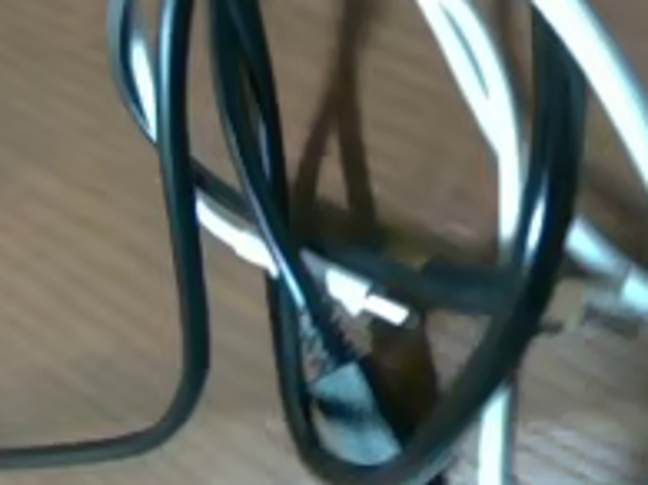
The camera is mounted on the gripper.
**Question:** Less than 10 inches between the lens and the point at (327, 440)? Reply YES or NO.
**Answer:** YES.

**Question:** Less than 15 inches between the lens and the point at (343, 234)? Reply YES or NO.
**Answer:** YES.

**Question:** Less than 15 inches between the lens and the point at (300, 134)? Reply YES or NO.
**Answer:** YES.

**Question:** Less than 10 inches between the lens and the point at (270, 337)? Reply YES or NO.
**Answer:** YES.

